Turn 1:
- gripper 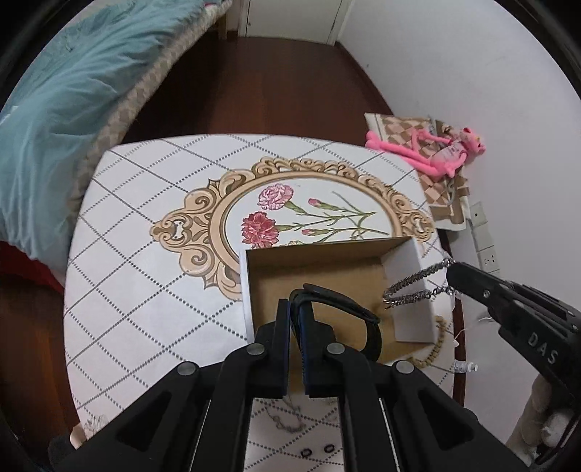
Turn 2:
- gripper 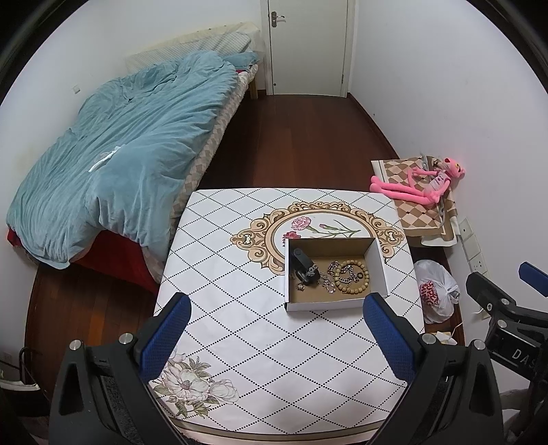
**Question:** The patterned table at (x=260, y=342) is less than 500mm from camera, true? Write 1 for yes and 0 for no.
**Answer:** 1

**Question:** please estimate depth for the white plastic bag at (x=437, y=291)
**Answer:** 613mm

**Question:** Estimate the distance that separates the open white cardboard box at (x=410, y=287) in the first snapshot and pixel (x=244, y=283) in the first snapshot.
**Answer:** 179mm

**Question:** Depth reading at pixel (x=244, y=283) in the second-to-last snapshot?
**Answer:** 169mm

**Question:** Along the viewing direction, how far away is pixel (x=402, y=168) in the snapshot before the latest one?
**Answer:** 351mm

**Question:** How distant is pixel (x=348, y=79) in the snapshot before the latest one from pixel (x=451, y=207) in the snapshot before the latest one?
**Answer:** 1235mm

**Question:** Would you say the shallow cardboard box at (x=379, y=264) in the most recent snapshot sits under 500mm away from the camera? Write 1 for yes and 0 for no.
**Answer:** 1

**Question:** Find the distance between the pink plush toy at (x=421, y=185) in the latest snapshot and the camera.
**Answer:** 854mm

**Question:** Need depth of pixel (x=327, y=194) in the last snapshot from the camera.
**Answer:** 537mm

